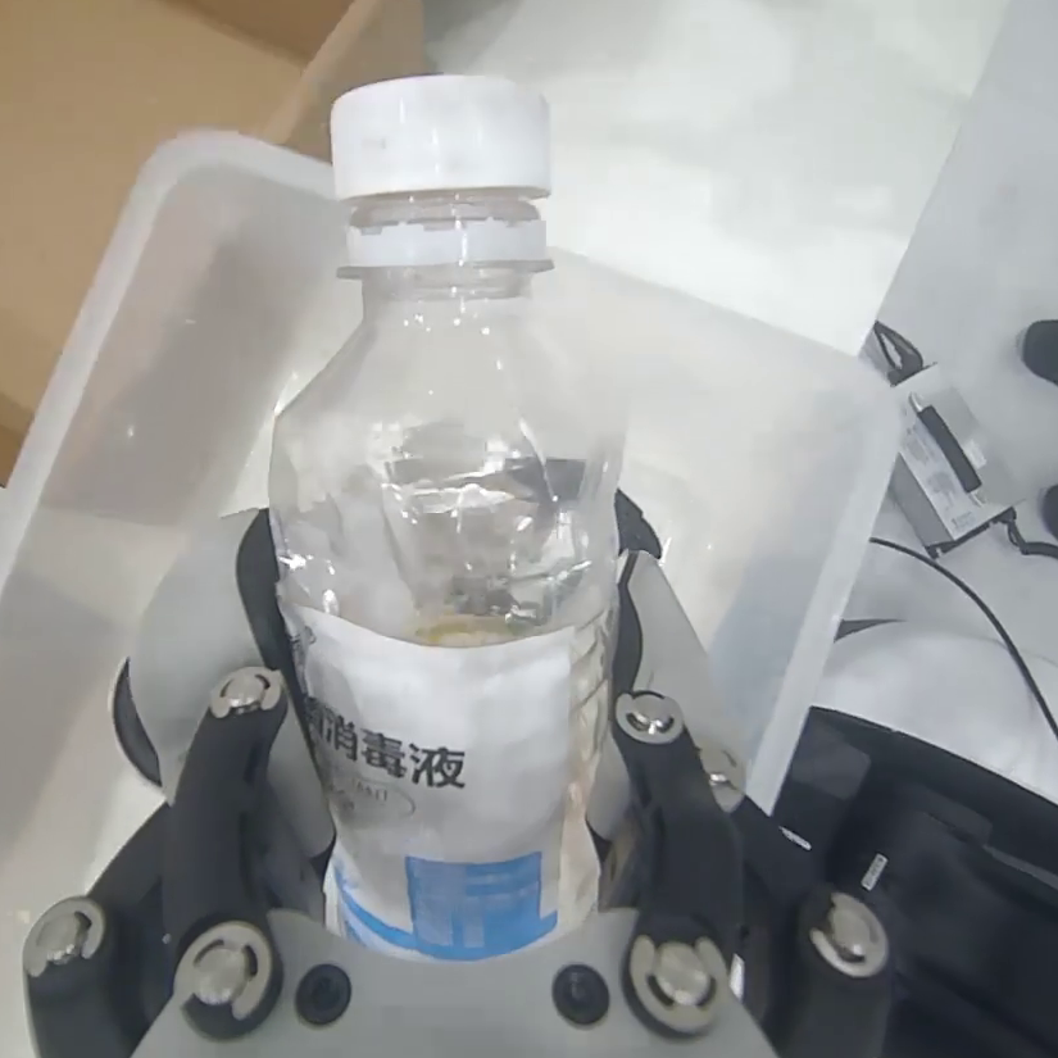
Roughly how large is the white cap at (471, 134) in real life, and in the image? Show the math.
Real size ≈ 3.2 cm
Endpoints: (331, 138), (548, 133)
Apparent size = √((548 − 331)² + (138 − 133)²) = 217 px
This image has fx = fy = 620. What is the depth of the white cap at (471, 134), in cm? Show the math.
Distance from the camera = focal length × real size / apparent size = 620 × 3.2 / 217 = 9.1 cm
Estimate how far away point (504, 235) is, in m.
0.092
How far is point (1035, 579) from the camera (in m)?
0.896
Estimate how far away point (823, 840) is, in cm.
69.4
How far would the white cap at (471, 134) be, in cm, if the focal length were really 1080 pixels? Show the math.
Distance from the camera = focal length × real size / apparent size = 1080 × 3.2 / 217 = 15.9 cm
